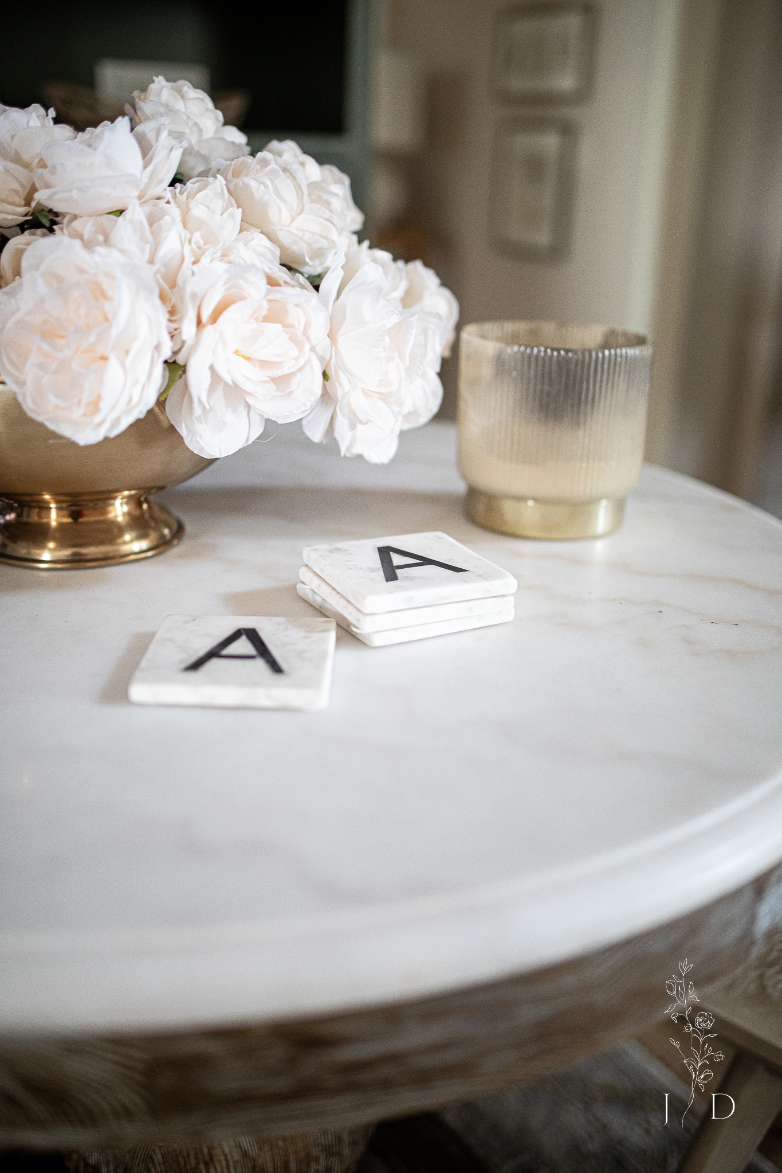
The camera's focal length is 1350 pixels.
Q: Not the length, the width: how wide is the frosted glass vessel?
A: About 0.111 metres.
Q: Could you check which is nearer to the camera, the frosted glass vessel or the marble coaster at (406, 630)?
A: The marble coaster is the nearer one.
Q: The white rose at (375, 363) — real length?
A: Maybe 0.115 metres.
Q: From the image, estimate how long the marble coaster at (406, 630) really is.
A: Estimated 0.108 metres.
Q: Can you estimate how long the coaster with letter a at (405, 588) is?
A: It comes to about 0.110 metres.
